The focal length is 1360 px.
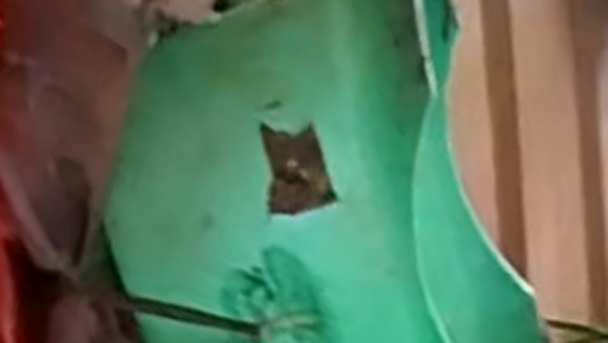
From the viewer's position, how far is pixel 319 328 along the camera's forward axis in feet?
2.248

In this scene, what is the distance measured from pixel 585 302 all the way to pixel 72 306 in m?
1.058

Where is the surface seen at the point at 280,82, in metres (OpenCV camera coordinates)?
(-0.012, -0.045, 0.686)

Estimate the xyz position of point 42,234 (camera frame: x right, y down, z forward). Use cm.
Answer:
(-13.5, 3.3, 71.8)

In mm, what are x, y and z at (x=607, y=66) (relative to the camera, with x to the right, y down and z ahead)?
(361, -126, 1603)

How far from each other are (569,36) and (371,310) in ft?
2.975

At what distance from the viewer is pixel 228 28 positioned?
72.3 centimetres

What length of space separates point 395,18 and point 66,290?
227mm

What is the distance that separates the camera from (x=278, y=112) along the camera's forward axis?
68.0 centimetres

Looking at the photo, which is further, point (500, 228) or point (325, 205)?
point (500, 228)

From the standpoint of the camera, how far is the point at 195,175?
2.280 feet

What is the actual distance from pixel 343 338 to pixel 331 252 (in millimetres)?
47

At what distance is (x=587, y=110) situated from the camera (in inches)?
62.38

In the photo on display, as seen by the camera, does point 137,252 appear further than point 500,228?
No

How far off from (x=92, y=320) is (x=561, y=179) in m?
0.955

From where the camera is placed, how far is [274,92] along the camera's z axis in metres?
0.685

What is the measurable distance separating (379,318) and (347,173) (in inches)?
2.99

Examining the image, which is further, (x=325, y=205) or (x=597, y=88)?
(x=597, y=88)

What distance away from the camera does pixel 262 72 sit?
2.280ft

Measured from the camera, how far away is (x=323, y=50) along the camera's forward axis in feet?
2.228

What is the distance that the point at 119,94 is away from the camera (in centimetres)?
69.0
